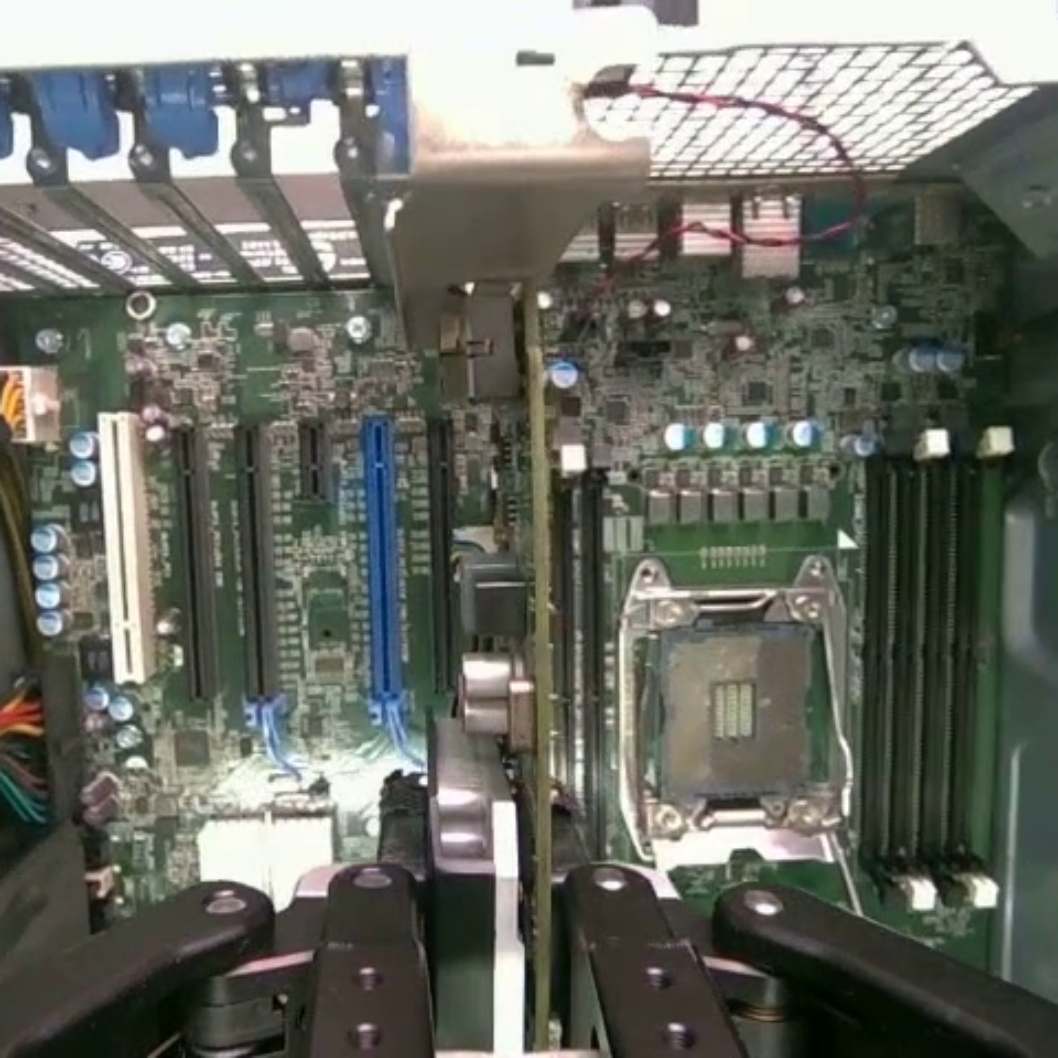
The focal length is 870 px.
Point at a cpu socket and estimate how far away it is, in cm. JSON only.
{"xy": [728, 706], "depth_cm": 28.9}
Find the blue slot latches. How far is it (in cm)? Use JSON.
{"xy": [76, 111], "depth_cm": 15.7}
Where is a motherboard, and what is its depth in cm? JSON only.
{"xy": [298, 596], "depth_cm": 28.7}
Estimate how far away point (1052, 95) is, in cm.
18.5
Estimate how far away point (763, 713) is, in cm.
28.9
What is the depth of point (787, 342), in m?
0.28
